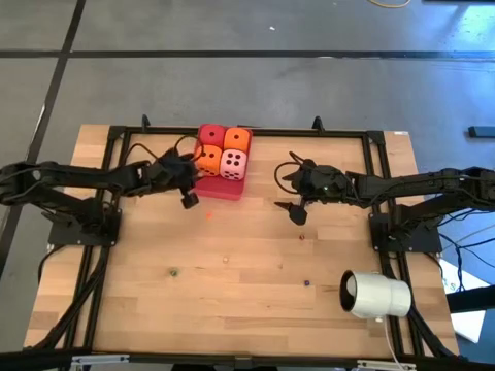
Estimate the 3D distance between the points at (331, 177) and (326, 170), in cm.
2.5
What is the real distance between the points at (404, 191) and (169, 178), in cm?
56.3
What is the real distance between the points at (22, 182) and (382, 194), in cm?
81.3
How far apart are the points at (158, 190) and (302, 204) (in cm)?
39.6
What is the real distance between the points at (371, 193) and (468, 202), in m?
0.194
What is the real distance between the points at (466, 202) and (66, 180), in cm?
86.5
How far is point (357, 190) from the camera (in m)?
0.813
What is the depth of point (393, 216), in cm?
91.9
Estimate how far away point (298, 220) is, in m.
0.887
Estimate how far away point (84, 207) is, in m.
0.891
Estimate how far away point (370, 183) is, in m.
0.801
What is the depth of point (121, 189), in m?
0.802
